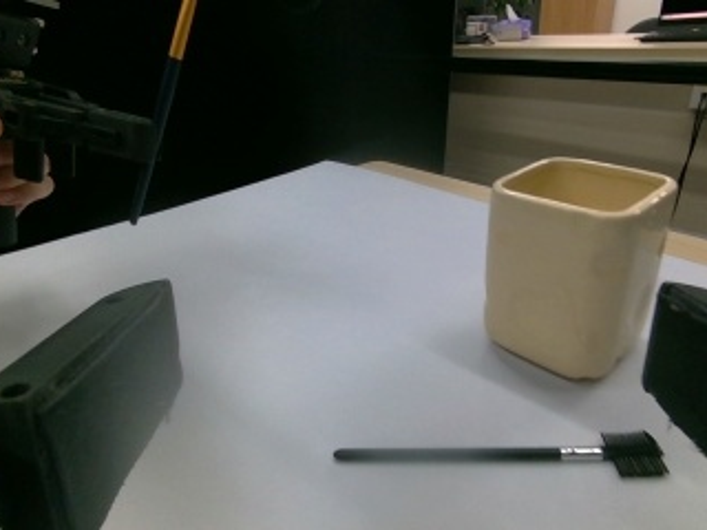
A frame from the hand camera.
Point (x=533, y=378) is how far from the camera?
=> 0.289m
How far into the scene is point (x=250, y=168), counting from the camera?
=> 1.132m
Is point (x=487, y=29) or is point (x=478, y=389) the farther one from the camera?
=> point (x=487, y=29)
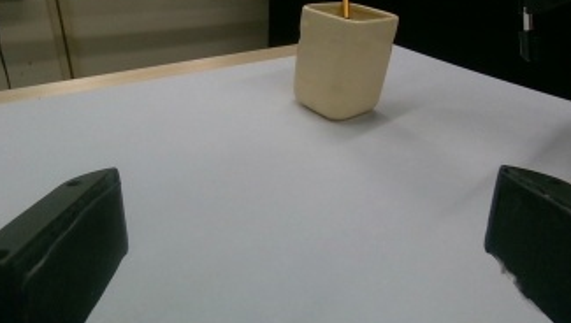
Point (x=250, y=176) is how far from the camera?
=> 0.324m
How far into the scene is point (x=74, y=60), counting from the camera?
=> 1.385m
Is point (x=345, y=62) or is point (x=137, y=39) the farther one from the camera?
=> point (x=137, y=39)
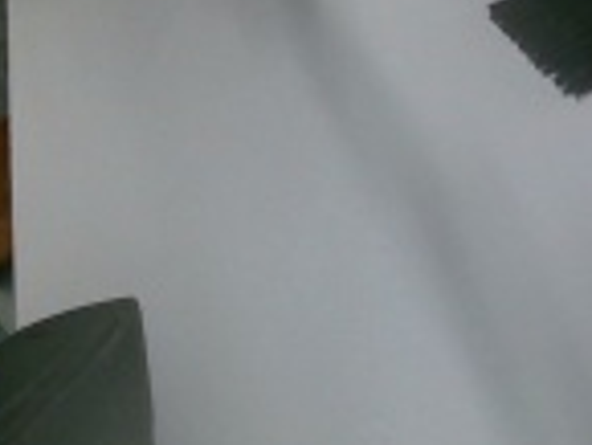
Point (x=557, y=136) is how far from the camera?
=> 0.221m
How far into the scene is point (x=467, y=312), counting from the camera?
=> 0.204m
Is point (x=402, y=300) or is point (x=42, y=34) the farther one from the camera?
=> point (x=42, y=34)
